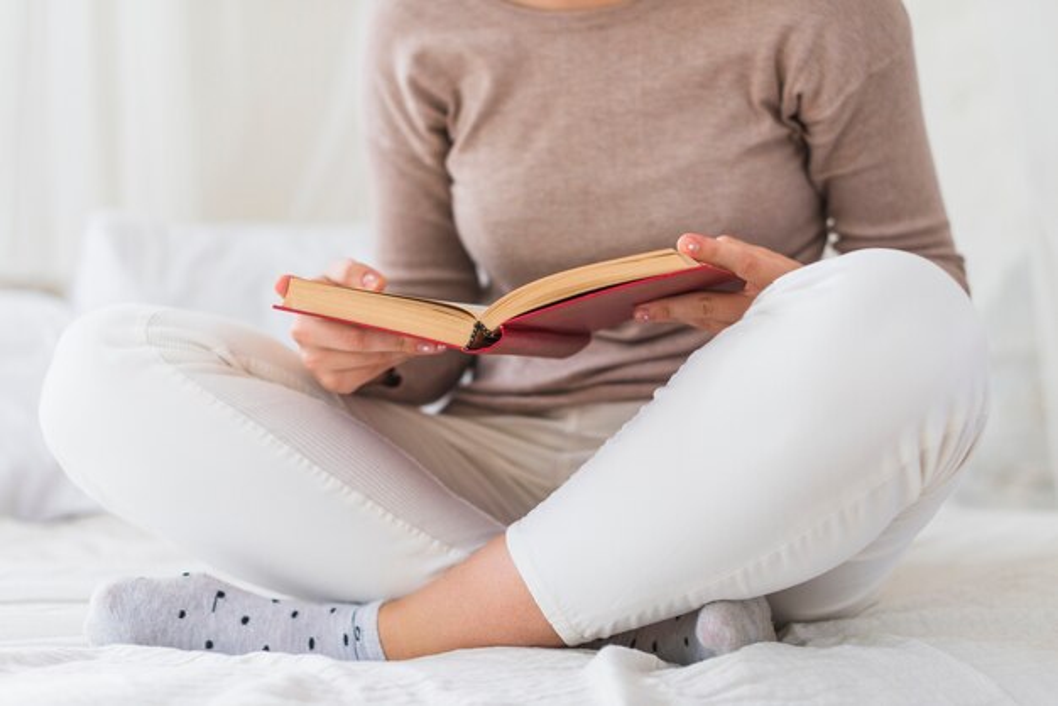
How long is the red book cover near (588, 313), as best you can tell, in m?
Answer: 0.28
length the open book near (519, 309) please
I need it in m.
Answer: 0.27
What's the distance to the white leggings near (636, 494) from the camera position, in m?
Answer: 1.18
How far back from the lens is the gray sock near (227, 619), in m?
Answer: 1.28
